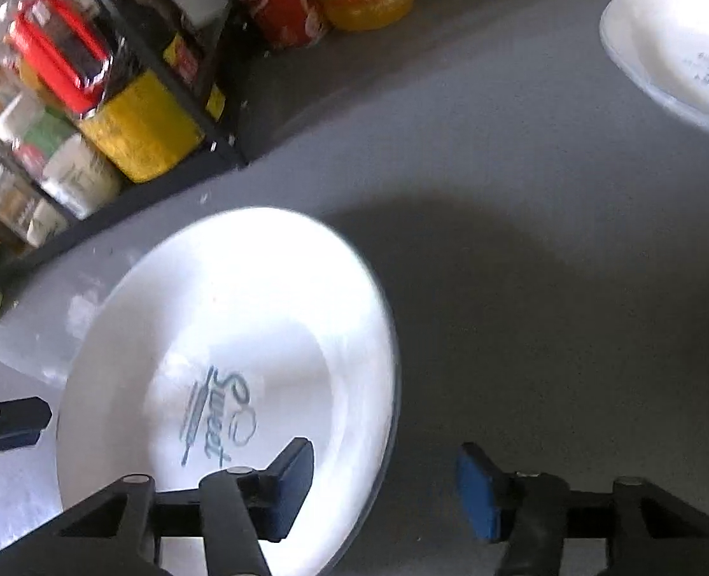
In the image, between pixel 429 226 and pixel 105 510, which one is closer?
pixel 105 510

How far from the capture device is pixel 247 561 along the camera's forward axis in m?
0.059

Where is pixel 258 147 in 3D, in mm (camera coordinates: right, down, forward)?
(-75, -109, 349)

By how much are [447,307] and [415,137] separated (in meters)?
0.123

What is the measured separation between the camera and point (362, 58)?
0.358m

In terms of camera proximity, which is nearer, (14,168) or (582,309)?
(582,309)

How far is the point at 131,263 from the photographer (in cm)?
34.7

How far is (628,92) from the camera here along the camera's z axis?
252 millimetres

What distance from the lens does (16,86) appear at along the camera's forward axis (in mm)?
293

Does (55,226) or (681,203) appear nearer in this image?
(681,203)

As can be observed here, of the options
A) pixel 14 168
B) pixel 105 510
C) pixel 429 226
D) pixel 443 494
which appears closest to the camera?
pixel 105 510

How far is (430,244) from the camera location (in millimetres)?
251

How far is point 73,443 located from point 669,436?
0.306 m

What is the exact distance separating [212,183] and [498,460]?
284mm

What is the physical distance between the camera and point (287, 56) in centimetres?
40.5

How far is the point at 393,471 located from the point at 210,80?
0.953 feet

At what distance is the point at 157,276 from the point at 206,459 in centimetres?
11.5

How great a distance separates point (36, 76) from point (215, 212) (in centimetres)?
20.5

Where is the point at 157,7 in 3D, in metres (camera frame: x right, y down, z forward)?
(-0.167, -0.238, 0.320)

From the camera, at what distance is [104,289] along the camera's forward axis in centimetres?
34.9

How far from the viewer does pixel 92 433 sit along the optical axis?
0.769ft

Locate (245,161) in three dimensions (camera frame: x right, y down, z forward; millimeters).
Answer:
(-82, -96, 341)

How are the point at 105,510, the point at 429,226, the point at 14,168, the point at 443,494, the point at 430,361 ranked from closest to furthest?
the point at 105,510 < the point at 443,494 < the point at 430,361 < the point at 429,226 < the point at 14,168
